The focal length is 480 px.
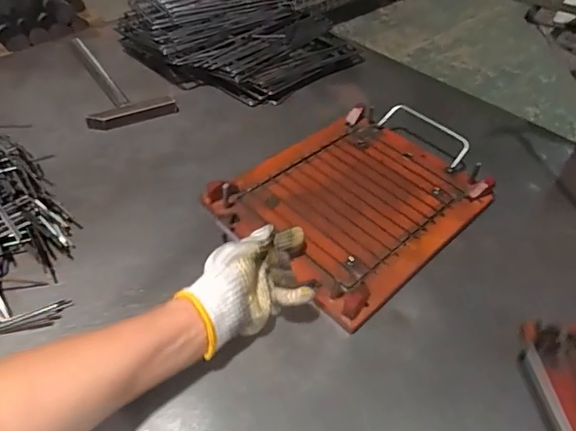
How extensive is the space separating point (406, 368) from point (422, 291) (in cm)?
9.3

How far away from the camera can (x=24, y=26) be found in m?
2.014

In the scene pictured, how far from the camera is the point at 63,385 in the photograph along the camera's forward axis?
347 mm

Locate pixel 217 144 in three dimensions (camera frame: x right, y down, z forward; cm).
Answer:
(-10.1, -10.2, 69.1)

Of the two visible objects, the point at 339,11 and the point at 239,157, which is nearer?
the point at 239,157

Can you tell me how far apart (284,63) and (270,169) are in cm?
24.4

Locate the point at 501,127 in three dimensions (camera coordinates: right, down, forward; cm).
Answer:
(34.5, -14.3, 78.0)

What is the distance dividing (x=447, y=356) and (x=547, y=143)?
0.450 m

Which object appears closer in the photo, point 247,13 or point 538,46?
point 247,13

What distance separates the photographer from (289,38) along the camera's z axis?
0.813 metres

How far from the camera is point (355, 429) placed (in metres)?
0.427

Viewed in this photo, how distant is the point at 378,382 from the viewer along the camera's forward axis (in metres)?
0.459

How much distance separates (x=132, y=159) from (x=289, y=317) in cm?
31.9

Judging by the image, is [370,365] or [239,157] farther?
[239,157]

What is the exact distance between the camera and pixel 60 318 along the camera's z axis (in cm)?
48.0

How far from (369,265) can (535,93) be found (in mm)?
2050

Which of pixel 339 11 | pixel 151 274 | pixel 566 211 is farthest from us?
pixel 339 11

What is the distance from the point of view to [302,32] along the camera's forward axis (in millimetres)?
830

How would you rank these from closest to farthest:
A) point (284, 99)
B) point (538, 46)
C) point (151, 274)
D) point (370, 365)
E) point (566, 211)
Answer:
point (370, 365)
point (151, 274)
point (566, 211)
point (284, 99)
point (538, 46)

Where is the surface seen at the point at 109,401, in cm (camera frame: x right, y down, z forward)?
(-13.7, 14.2, 36.9)

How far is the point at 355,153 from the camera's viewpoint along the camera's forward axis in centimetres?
68.1

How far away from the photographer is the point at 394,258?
553mm

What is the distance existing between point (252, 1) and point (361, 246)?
48.6 cm
